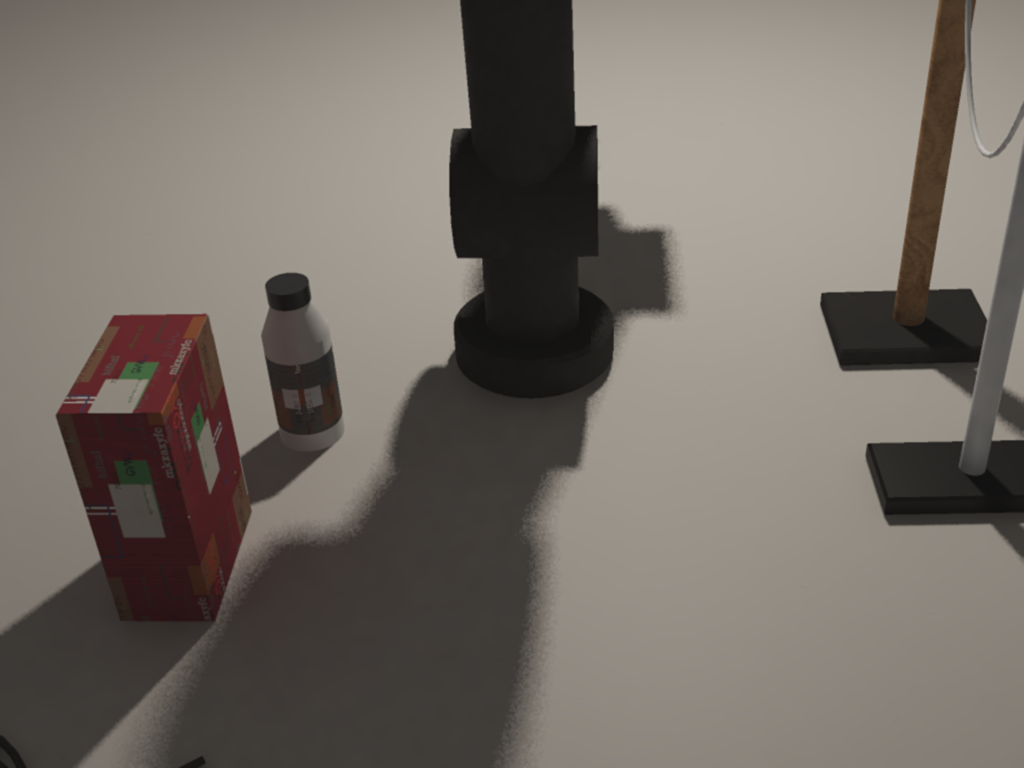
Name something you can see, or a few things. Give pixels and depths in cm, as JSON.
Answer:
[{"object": "box", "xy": [158, 466], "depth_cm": 71.3}]

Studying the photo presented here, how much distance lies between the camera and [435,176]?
1.28 metres

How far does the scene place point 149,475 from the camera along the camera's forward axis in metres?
0.72

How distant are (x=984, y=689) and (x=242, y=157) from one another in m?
0.93

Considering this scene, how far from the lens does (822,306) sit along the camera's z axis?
1.03 metres

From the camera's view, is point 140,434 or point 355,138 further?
point 355,138

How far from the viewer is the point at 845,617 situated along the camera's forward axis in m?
0.76

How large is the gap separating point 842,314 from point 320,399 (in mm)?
417

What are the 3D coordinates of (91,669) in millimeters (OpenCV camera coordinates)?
(-250, 170, 756)

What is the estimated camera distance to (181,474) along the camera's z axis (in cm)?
72.3

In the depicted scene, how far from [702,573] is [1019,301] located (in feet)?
0.83

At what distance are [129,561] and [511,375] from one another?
0.32 m

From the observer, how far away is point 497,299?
3.113 feet

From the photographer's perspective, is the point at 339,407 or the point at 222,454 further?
the point at 339,407

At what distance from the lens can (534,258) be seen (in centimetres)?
91.7

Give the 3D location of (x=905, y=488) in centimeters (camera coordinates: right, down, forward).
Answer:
(25.7, 6.8, 83.2)

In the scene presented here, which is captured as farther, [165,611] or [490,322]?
[490,322]

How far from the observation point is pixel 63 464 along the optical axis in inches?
36.28
